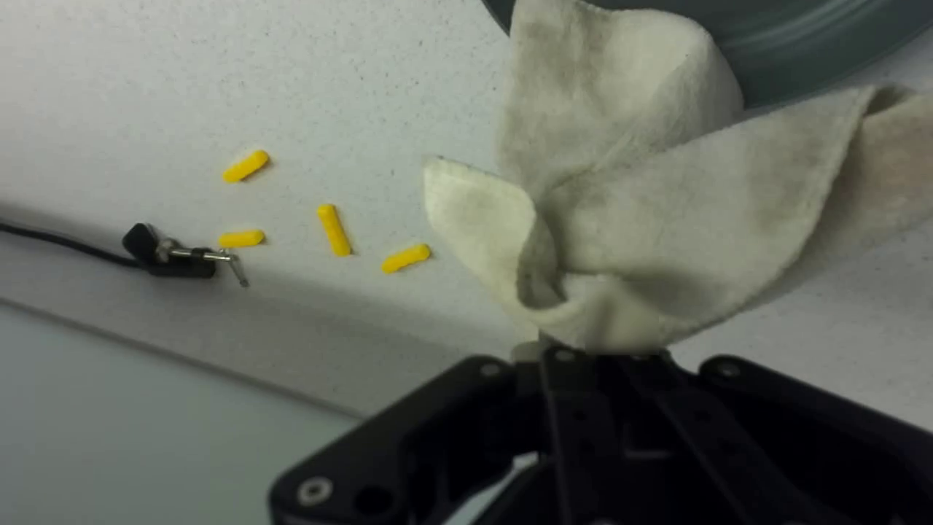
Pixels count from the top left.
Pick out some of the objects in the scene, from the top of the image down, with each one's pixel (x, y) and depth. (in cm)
dark green plate: [778, 51]; 27.9 cm
yellow foam piece: [237, 172]; 47.7 cm
yellow foam piece: [245, 238]; 53.6 cm
yellow foam piece: [340, 244]; 49.3 cm
yellow foam piece: [420, 252]; 47.1 cm
black clamp: [164, 257]; 58.3 cm

